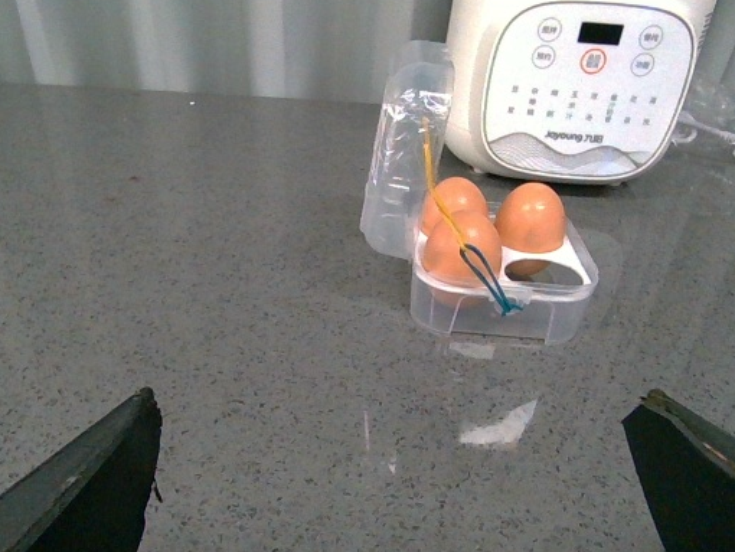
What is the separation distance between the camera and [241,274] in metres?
0.363

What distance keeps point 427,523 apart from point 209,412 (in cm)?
10.7

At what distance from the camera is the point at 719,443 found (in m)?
0.085

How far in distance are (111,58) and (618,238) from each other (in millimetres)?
633

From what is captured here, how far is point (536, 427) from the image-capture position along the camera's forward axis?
0.872ft

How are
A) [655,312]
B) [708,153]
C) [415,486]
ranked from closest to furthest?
[415,486]
[655,312]
[708,153]

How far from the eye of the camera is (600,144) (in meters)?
0.475

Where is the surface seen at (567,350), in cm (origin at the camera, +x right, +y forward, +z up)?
(10.9, 31.9, -4.1)

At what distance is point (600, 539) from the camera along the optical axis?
8.51 inches

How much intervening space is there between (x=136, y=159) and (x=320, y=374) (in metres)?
0.346

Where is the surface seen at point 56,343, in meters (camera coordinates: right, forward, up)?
(-0.161, 0.290, -0.035)

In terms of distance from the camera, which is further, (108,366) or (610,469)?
(108,366)

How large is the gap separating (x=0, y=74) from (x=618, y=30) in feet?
2.391

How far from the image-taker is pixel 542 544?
21.3 cm

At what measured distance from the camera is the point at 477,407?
274 millimetres

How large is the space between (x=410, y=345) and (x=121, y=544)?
0.235 meters

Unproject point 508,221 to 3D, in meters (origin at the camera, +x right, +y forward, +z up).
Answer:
(0.084, 0.352, 0.033)

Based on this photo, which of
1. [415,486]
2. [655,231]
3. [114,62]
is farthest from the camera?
[114,62]

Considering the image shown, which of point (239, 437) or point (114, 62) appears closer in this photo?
point (239, 437)

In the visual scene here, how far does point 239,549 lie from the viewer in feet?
0.656

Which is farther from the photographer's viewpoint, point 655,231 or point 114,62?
point 114,62

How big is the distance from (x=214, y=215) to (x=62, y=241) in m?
0.107

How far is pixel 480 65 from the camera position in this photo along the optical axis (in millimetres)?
466
